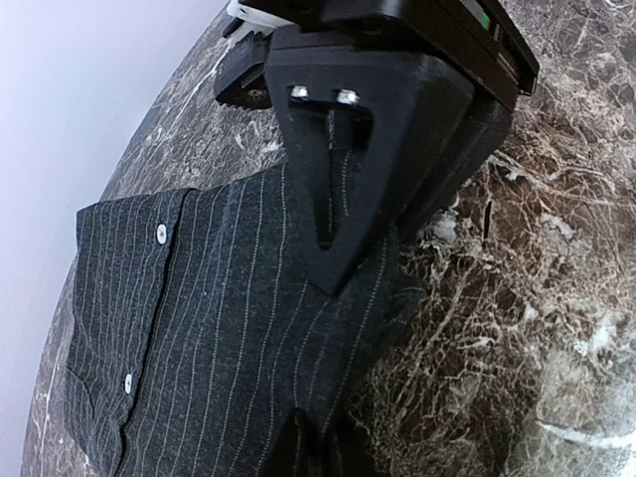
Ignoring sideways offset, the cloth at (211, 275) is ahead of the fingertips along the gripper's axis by 8.2 cm.
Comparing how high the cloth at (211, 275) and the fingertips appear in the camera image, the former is higher.
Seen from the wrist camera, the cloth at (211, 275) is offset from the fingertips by 5.2 cm to the left.
